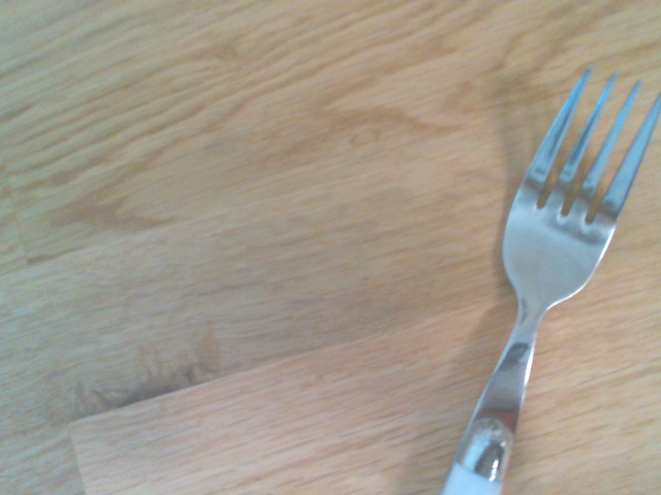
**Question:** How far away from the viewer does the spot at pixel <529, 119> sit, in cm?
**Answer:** 18.2 cm

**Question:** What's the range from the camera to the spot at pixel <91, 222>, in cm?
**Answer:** 19.7 cm

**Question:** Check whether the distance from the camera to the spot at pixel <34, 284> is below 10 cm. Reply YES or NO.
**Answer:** NO

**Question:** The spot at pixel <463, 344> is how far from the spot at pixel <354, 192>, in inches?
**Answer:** 2.1 in

